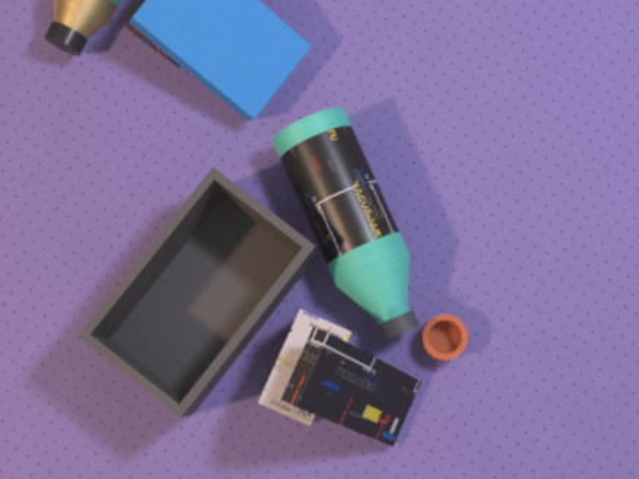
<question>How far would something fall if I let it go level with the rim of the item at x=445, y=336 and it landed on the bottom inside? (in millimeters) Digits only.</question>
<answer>19</answer>
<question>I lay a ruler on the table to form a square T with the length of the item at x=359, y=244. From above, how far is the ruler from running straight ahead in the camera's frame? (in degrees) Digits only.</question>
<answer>66</answer>
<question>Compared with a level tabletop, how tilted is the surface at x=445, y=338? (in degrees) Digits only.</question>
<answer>0</answer>
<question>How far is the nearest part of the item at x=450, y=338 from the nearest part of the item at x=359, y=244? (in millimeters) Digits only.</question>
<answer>5</answer>
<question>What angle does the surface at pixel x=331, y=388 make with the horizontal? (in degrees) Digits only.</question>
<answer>52</answer>
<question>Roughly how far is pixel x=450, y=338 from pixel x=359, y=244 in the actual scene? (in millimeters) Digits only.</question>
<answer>113</answer>
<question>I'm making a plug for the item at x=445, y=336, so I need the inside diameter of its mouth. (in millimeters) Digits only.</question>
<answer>26</answer>
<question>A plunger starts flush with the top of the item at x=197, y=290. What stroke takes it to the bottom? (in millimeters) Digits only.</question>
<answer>74</answer>
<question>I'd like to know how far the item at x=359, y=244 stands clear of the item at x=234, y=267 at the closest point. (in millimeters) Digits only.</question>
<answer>5</answer>
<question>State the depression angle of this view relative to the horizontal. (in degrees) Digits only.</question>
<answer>82</answer>
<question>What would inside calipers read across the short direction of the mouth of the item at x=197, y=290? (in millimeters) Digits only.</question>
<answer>79</answer>
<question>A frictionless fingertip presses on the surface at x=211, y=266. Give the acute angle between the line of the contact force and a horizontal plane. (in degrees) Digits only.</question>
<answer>90</answer>
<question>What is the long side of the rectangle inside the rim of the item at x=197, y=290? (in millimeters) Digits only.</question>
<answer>139</answer>
